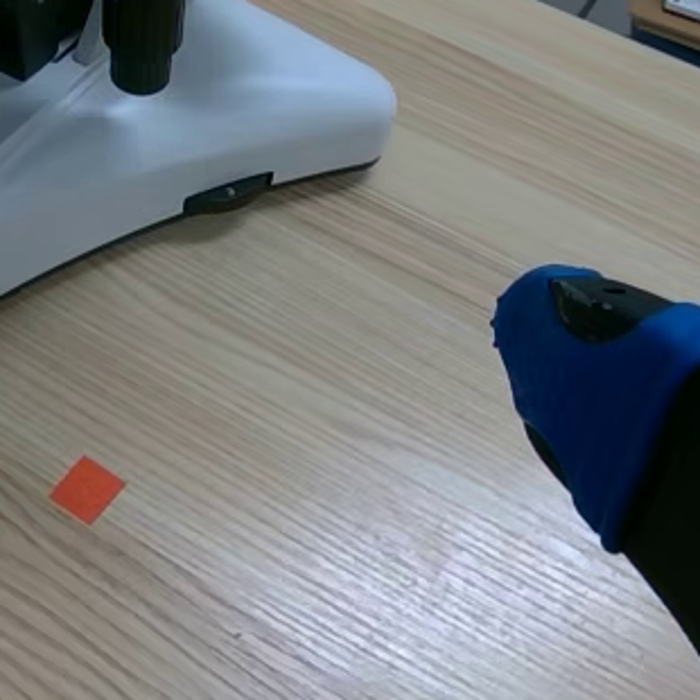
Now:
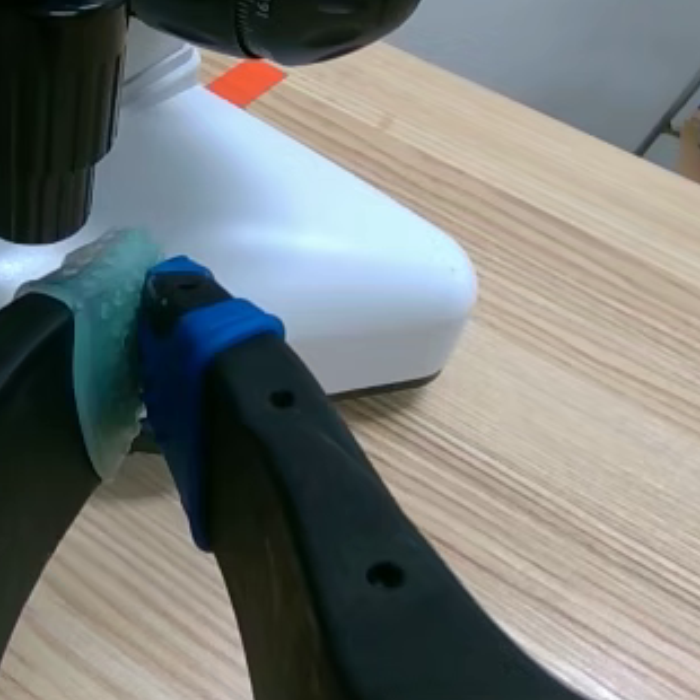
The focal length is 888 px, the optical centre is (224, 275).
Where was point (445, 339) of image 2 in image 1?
[379, 139]
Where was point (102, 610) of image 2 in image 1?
[185, 298]
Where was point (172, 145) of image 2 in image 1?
[203, 29]
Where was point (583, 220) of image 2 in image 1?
[489, 52]
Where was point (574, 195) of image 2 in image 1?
[484, 34]
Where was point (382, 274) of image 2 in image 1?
[334, 100]
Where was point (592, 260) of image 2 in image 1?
[492, 81]
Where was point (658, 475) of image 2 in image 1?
[517, 216]
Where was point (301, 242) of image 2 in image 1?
[284, 84]
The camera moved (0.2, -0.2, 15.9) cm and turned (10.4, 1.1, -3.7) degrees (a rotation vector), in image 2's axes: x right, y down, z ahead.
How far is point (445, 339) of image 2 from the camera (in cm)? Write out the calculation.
Match in image 1: (379, 139)
Lens distortion: small
With the camera's turn undone = (379, 139) rotated by (-10.4, -1.1, 3.7) degrees = (363, 311)
Shift in x = 363 − 445 = -82 px
Pixels from centre = 363 − 224 = 139 px
Depth = (focal length × move right − pixels from centre × move ahead) ÷ shift = (888 × 0.2 − 139 × 15.9) ÷ (-82) = (177.6 − 2210.1) ÷ (-82) = -2032.5 ÷ (-82) = 24.8 cm
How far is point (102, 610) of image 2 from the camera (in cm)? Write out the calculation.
Match in image 1: (185, 298)
Lens distortion: small
With the camera's turn undone = (185, 298) rotated by (-10.4, -1.1, 3.7) degrees = (160, 459)
Shift in y = 459 − 610 = -151 px
Pixels from centre = 459 − 275 = 184 px
Depth = (focal length × move down − pixels from centre × move ahead) ÷ shift = (888 × (-0.2) − 184 × 15.9) ÷ (-151) = (-177.6 − 2925.6) ÷ (-151) = -3103.2 ÷ (-151) = 20.6 cm
